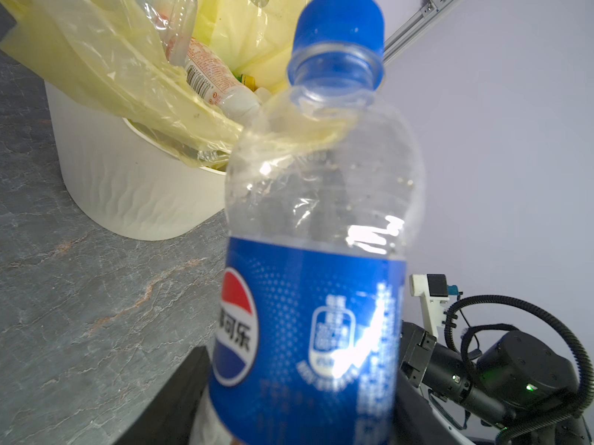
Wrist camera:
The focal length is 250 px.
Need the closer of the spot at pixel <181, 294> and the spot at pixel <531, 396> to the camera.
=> the spot at pixel <531, 396>
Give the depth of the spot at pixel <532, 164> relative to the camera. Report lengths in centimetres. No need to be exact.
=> 55 cm
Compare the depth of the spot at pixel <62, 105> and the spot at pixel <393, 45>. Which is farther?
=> the spot at pixel <393, 45>
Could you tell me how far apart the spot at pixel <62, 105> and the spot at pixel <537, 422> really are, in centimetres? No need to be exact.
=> 54 cm
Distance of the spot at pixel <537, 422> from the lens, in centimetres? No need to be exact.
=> 30 cm
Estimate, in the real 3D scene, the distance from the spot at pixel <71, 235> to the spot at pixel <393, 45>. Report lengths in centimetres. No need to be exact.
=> 82 cm
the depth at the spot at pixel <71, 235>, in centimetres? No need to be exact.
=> 31 cm
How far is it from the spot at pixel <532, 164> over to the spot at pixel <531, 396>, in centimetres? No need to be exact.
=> 46 cm
